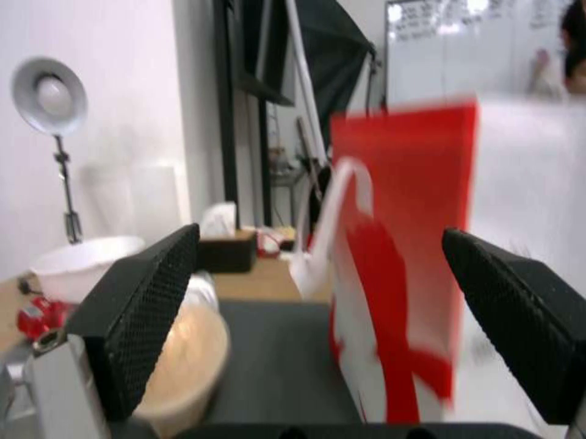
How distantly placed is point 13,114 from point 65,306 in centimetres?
65.3

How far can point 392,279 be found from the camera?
0.712ft

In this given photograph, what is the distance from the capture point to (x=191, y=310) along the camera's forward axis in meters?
0.498

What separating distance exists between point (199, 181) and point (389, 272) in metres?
0.829

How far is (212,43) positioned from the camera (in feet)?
3.318

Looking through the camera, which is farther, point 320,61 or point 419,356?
point 320,61

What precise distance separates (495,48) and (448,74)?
1.145 ft

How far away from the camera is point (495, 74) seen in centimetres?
223.7

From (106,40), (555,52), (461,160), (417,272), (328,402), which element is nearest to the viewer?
(461,160)

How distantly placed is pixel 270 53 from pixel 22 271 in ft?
3.439

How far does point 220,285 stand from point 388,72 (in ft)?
6.988

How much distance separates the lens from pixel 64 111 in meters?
0.629

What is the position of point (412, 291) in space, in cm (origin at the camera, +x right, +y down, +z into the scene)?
(7.8, 3.4, 19.4)

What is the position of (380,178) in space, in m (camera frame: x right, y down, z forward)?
(0.062, -0.023, 0.213)

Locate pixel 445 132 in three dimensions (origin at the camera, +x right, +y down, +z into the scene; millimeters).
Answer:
(79, -35, 154)

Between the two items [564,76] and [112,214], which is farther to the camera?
[564,76]

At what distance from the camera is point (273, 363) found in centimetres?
48.8

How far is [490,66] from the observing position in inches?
87.91

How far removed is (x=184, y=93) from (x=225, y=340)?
2.111 feet

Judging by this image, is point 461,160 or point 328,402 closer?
point 461,160

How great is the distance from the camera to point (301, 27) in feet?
3.989

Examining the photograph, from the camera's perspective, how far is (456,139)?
14.9 centimetres

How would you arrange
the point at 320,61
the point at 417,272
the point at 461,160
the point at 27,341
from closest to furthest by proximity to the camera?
the point at 461,160 → the point at 417,272 → the point at 27,341 → the point at 320,61
